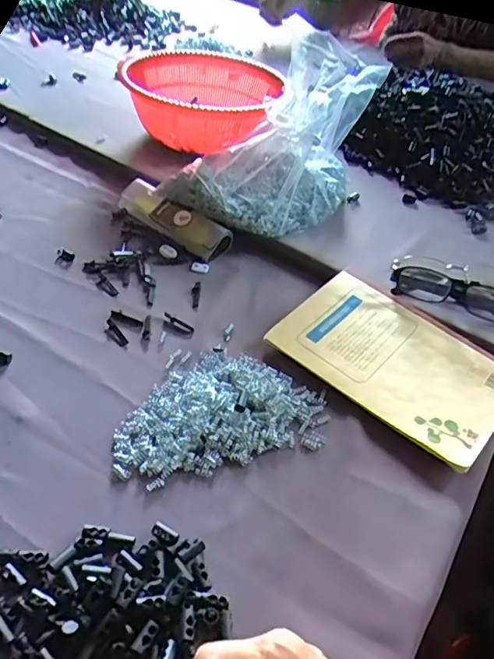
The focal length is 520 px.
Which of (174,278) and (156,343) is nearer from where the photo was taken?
(156,343)

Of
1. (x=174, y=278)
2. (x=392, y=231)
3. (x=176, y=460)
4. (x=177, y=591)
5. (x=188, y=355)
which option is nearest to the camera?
(x=177, y=591)

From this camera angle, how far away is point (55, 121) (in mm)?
821

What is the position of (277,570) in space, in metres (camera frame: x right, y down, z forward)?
(0.020, 0.160, 0.348)

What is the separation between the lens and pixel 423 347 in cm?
51.0

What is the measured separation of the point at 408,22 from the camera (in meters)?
1.44

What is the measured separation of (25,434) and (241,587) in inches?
8.02

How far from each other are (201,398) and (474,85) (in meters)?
0.73

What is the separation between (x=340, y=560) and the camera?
0.36 m

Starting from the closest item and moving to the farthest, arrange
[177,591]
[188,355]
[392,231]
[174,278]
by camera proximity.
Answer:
[177,591], [188,355], [174,278], [392,231]

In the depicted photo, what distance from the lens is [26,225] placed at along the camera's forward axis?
621 millimetres

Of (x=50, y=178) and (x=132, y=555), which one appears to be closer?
(x=132, y=555)

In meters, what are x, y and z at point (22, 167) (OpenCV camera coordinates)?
(-0.309, -0.224, 0.723)

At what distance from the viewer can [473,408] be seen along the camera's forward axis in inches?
18.15

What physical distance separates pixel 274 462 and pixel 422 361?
184mm

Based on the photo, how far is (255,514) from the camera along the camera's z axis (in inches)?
14.85

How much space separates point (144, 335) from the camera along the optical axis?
1.649ft

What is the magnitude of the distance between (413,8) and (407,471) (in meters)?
1.37

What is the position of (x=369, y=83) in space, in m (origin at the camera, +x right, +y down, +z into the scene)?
(0.143, -0.287, 0.612)

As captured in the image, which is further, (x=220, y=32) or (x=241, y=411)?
(x=220, y=32)

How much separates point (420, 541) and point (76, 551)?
24.0cm

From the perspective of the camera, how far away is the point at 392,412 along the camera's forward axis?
45.1 cm

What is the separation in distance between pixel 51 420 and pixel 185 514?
0.454 ft
